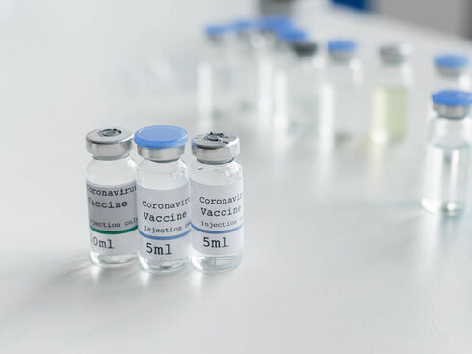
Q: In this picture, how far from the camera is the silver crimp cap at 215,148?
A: Approx. 18 inches.
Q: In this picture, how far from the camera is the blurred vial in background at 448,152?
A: Approx. 21 inches.
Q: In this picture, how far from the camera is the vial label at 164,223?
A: Approx. 18 inches.
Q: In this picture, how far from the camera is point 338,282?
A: Approx. 19 inches.
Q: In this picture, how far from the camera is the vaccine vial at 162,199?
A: Approx. 18 inches.
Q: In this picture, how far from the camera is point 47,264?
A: Approx. 19 inches.
